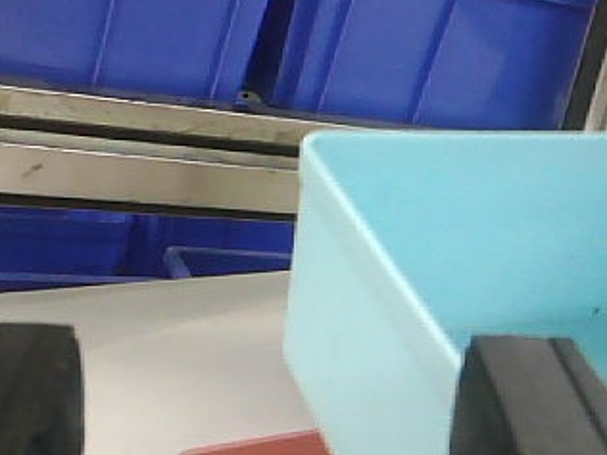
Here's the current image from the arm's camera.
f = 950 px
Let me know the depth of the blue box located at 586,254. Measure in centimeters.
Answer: Depth: 44.5 cm.
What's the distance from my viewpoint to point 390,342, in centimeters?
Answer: Looks like 30.7 cm.
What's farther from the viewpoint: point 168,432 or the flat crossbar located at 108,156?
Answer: The flat crossbar located at 108,156 is more distant.
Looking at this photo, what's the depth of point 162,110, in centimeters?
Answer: 72.7 cm.
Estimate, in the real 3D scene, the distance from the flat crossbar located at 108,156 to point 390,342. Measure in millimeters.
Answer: About 426 mm apart.
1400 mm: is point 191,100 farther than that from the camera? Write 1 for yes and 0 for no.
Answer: 0
